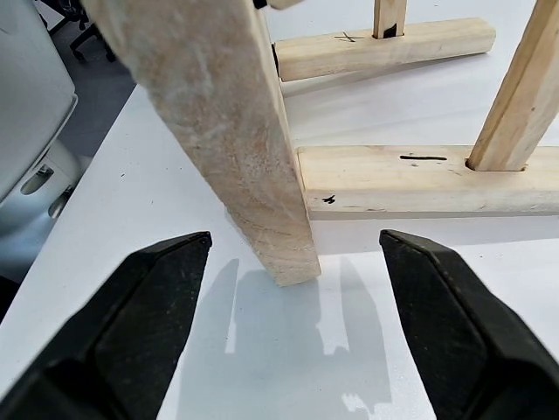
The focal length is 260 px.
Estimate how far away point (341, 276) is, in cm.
13.8
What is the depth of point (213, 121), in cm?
5.9
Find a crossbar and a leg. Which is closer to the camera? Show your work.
Crossbar: pixel (524, 97), depth ≈ 10.5 cm
Leg: pixel (419, 179), depth ≈ 13.3 cm
Comparison: 10.5 < 13.3
Closer: crossbar
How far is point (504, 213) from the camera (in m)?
0.145
